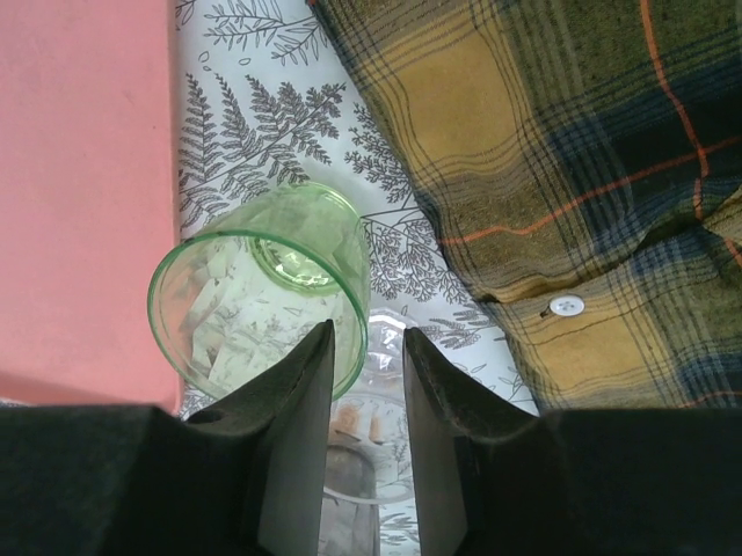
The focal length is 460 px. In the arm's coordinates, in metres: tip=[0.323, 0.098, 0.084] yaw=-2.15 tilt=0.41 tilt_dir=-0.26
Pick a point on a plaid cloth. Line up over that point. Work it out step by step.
Plaid cloth: pixel (565, 132)
Where the gripper would land: (391, 246)
Offset right in the picture ≈ 0.060 m
Offset up in the picture ≈ 0.058 m
Picture right, in the arm's axes = (cos(yaw), sin(yaw)) = (cos(-2.15), sin(-2.15)) = (-0.547, -0.837)
Picture up, in the arm's axes = (-sin(yaw), cos(yaw)) = (0.837, -0.547)
Move = offset right * picture right + offset up * picture up = 0.060 * (-0.547, -0.837) + 0.058 * (0.837, -0.547) = (0.016, -0.082) m
Goal = tip + move = (0.323, 0.098) + (0.016, -0.082) = (0.339, 0.016) m
Length of the move = sqrt(0.016^2 + (-0.082)^2) = 0.084 m
Already lined up (within 0.02 m)? 0.084 >= 0.02, so no
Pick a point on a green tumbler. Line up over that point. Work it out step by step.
Green tumbler: pixel (276, 266)
Where the gripper would land: (391, 246)
Offset right in the picture ≈ -0.051 m
Offset up in the picture ≈ -0.007 m
Picture right, in the arm's axes = (cos(yaw), sin(yaw)) = (cos(-2.15), sin(-2.15)) = (-0.547, -0.837)
Picture up, in the arm's axes = (-sin(yaw), cos(yaw)) = (0.837, -0.547)
Move = offset right * picture right + offset up * picture up = -0.051 * (-0.547, -0.837) + (-0.007) * (0.837, -0.547) = (0.022, 0.047) m
Goal = tip + move = (0.323, 0.098) + (0.022, 0.047) = (0.345, 0.145) m
Length of the move = sqrt(0.022^2 + 0.047^2) = 0.052 m
Already lined up (within 0.02 m)? 0.052 >= 0.02, so no
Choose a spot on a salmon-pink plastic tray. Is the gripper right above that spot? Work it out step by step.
Salmon-pink plastic tray: pixel (88, 228)
Where the gripper would land: (391, 246)
Offset right in the picture ≈ -0.150 m
Offset up in the picture ≈ 0.002 m
Picture right, in the arm's axes = (cos(yaw), sin(yaw)) = (cos(-2.15), sin(-2.15)) = (-0.547, -0.837)
Picture up, in the arm's axes = (-sin(yaw), cos(yaw)) = (0.837, -0.547)
Move = offset right * picture right + offset up * picture up = -0.150 * (-0.547, -0.837) + 0.002 * (0.837, -0.547) = (0.084, 0.124) m
Goal = tip + move = (0.323, 0.098) + (0.084, 0.124) = (0.407, 0.222) m
Length of the move = sqrt(0.084^2 + 0.124^2) = 0.150 m
Lined up (within 0.02 m)? 0.150 >= 0.02, so no
